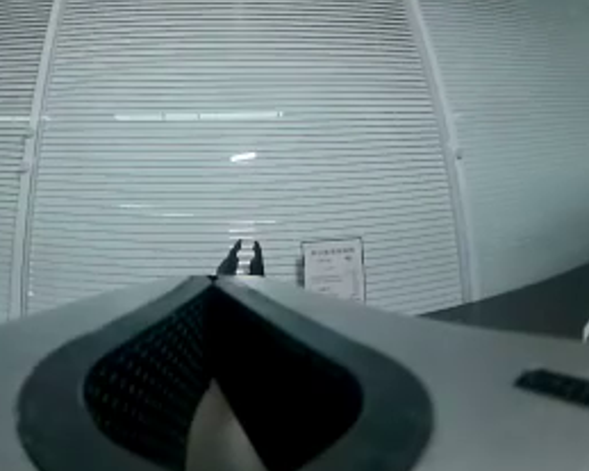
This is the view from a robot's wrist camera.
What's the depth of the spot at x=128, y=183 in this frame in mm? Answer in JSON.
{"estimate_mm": 857}
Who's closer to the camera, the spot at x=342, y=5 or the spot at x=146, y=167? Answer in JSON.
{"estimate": "spot at x=146, y=167"}
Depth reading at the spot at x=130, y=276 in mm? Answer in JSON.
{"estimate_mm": 861}
